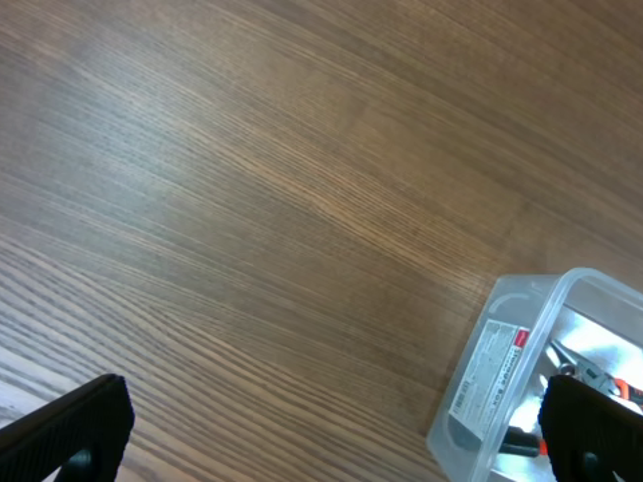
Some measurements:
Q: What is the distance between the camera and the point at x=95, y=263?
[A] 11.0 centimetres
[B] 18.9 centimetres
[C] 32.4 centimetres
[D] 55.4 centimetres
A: [C] 32.4 centimetres
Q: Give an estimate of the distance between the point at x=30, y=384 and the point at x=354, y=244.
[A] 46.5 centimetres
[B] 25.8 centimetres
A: [B] 25.8 centimetres
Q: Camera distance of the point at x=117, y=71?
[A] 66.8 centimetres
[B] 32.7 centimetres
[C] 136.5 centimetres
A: [B] 32.7 centimetres
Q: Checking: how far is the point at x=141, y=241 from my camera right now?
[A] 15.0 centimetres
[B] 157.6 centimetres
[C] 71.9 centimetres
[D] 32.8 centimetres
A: [D] 32.8 centimetres
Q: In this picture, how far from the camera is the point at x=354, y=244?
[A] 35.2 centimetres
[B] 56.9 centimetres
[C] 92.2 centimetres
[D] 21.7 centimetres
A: [A] 35.2 centimetres
